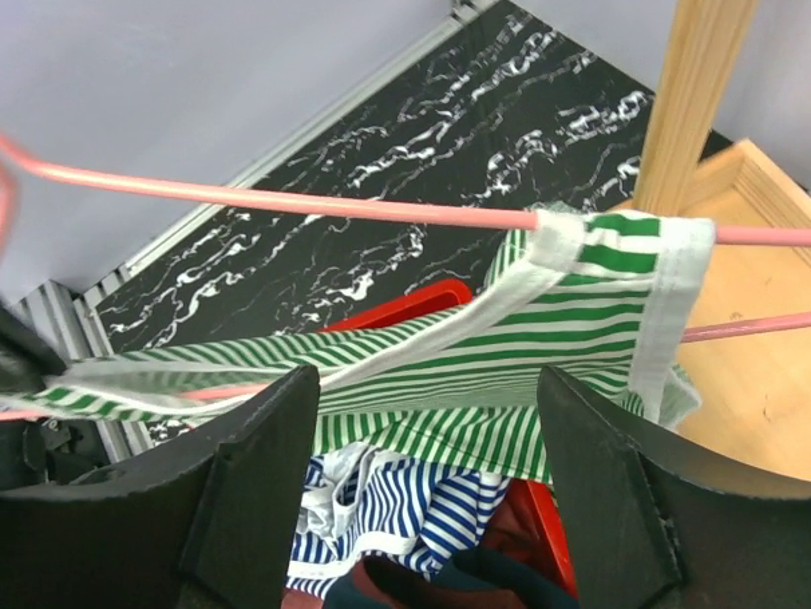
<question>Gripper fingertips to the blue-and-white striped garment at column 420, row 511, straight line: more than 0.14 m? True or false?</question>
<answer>true</answer>
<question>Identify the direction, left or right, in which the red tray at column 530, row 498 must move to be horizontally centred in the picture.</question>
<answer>left</answer>
